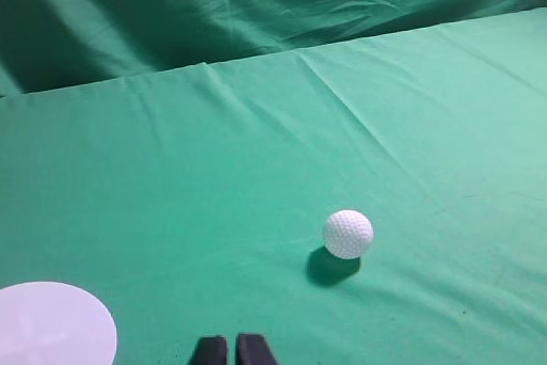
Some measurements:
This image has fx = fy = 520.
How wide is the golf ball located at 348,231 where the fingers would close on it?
approx. 3.8 centimetres

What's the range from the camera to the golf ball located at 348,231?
approx. 41.0 centimetres

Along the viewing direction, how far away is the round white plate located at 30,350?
approx. 37.2 centimetres

